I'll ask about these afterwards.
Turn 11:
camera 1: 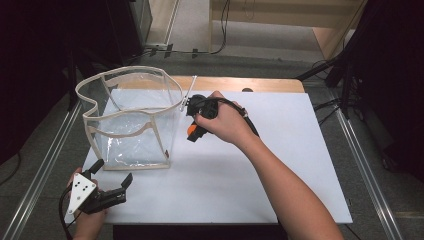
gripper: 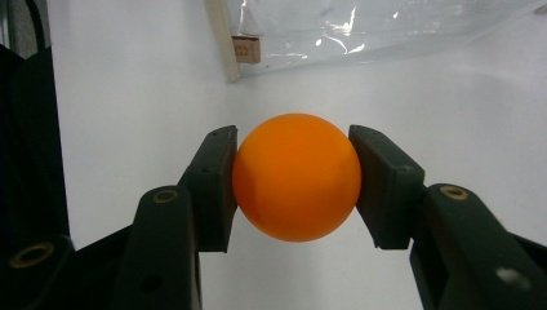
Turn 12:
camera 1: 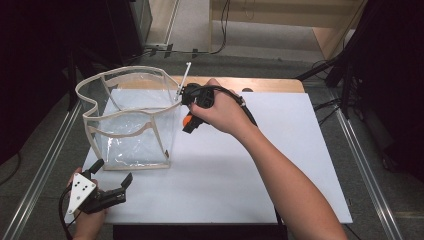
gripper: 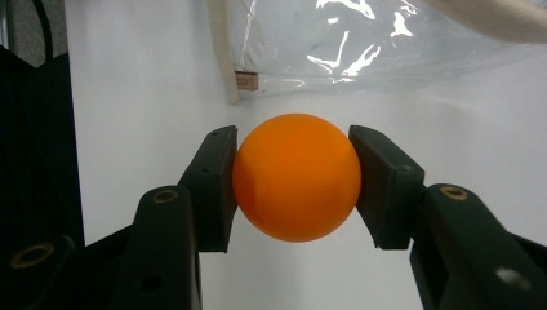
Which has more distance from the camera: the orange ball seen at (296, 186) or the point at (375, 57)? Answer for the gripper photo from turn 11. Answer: point at (375, 57)
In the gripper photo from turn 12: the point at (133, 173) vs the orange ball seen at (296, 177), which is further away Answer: point at (133, 173)
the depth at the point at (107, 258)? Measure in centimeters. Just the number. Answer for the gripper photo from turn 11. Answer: 6.6
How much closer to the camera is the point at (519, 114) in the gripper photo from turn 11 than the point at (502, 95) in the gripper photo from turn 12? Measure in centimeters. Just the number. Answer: 3.6
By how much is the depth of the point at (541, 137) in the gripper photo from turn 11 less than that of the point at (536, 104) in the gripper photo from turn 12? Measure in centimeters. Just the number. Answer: 3.6
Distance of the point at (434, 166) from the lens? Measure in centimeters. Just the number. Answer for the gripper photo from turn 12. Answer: 24.7
